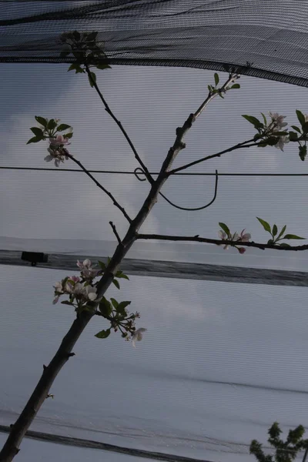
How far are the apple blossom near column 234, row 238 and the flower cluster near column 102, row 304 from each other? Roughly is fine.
0.3 m.
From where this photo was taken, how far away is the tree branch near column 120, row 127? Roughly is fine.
1.7 m.
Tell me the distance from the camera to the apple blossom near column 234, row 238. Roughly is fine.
1.7 m.
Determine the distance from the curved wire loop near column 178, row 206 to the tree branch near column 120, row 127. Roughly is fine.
0.2 m.
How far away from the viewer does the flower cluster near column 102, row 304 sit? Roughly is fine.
1.6 m.
